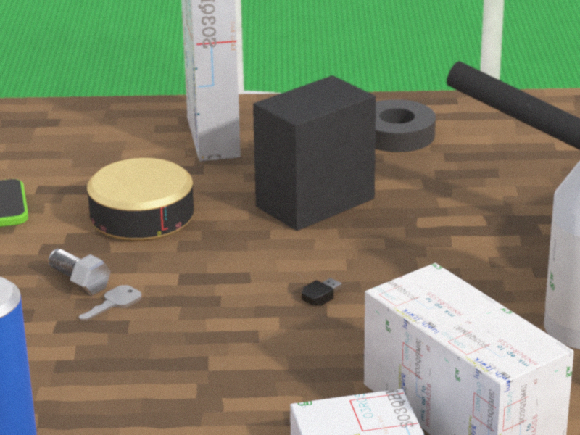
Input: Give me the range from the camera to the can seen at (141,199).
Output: Around 1.24 m.
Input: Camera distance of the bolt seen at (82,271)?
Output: Around 1.17 m.
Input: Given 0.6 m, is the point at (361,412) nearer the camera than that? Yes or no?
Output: No.
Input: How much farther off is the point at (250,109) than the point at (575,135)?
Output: Around 0.27 m.
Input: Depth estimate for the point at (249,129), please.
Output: Around 1.42 m.
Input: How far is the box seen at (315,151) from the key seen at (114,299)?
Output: Around 0.20 m.
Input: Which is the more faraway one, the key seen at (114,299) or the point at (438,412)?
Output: The key seen at (114,299).
